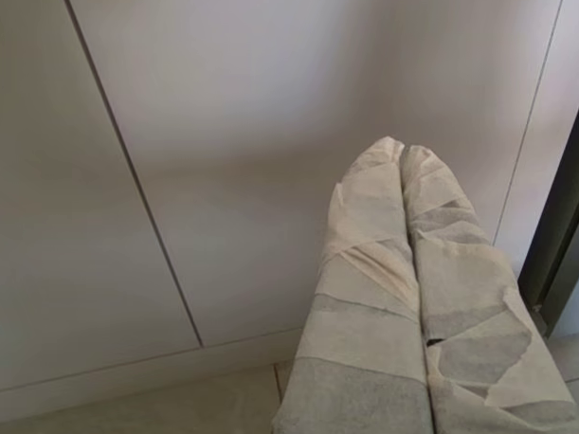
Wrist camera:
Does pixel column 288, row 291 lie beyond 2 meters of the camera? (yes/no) No.
